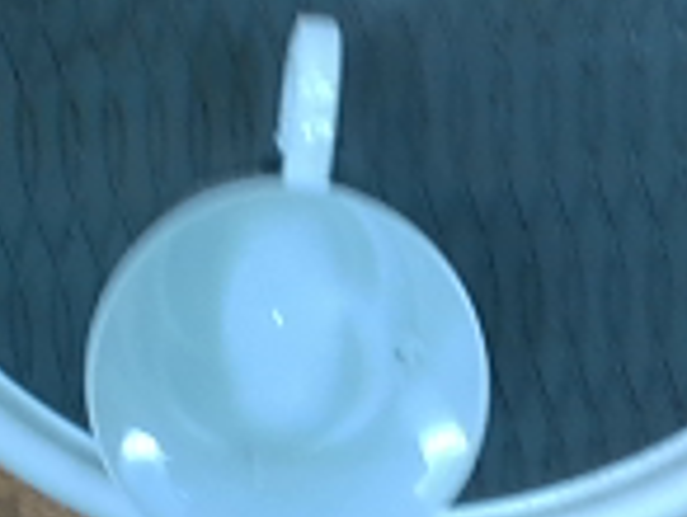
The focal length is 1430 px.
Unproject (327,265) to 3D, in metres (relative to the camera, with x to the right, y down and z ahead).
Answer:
(-0.004, 0.002, 0.317)

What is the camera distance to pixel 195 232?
0.873 ft

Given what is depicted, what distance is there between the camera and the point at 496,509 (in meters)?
0.35

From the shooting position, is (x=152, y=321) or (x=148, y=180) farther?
(x=148, y=180)

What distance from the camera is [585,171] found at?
33.9 cm

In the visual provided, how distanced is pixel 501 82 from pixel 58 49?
0.332 ft

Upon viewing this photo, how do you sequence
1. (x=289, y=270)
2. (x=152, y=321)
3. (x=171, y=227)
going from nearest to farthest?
(x=171, y=227) < (x=152, y=321) < (x=289, y=270)

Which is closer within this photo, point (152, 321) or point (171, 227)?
point (171, 227)

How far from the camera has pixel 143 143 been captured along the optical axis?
1.086ft

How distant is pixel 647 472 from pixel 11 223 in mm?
160

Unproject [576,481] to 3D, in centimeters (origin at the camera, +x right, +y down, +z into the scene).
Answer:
(5.5, 5.3, 34.9)

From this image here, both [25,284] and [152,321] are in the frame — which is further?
[25,284]

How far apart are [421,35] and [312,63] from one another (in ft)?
0.24

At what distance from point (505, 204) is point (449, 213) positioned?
13mm

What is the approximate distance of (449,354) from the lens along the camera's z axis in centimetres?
27.8

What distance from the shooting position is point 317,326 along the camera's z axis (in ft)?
1.06

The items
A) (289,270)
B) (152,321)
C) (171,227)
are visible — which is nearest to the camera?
(171,227)

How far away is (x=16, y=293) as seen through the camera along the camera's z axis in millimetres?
334

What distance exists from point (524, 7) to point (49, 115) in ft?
0.36

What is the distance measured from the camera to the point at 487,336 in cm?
34.4

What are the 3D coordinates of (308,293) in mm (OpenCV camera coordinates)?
(-8, 8, 322)

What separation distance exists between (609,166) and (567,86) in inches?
0.83

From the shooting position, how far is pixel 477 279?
0.34 meters
